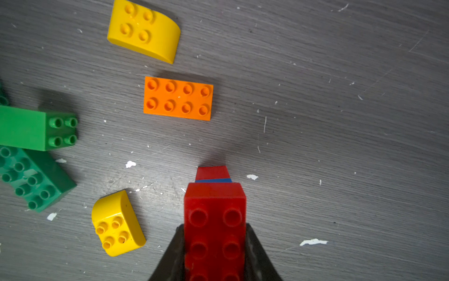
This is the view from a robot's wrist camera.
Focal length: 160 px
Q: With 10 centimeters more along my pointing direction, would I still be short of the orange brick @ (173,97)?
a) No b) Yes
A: a
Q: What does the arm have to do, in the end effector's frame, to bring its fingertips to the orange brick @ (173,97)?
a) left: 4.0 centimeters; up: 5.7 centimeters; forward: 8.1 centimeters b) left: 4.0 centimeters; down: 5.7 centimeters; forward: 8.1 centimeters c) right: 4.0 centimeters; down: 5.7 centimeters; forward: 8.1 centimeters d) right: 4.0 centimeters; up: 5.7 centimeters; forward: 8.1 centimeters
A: a
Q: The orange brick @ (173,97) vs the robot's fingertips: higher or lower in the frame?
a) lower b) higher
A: b
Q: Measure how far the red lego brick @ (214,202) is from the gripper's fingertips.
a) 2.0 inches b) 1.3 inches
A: b
